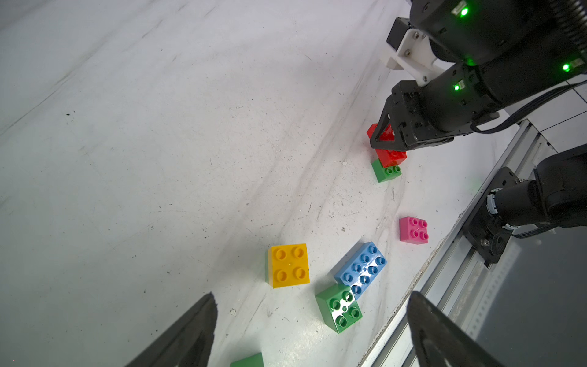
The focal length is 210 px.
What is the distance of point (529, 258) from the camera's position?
35.3cm

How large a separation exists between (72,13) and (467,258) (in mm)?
643

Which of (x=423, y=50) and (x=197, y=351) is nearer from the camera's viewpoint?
(x=197, y=351)

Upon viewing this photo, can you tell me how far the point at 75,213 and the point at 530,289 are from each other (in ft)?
2.05

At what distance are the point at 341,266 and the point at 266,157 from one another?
0.17 m

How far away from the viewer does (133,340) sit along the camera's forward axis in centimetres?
18.9

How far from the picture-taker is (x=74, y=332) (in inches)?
7.12

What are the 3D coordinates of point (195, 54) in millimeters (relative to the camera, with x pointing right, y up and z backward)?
(-159, 179, -302)

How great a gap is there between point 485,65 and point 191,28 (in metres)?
0.37

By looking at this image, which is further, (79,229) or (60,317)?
(79,229)

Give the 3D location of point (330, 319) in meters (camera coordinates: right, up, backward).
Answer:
(0.028, -0.132, -0.216)

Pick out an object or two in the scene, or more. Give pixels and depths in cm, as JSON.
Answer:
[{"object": "green cube", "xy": [386, 171], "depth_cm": 30.6}, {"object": "yellow cube", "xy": [288, 265], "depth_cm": 17.4}]

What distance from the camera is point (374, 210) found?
0.992 feet

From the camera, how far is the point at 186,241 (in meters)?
0.23

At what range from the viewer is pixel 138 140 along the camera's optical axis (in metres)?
0.24

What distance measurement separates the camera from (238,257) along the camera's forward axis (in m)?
0.23

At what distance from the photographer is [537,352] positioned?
0.30 meters

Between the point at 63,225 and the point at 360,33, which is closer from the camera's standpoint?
the point at 63,225
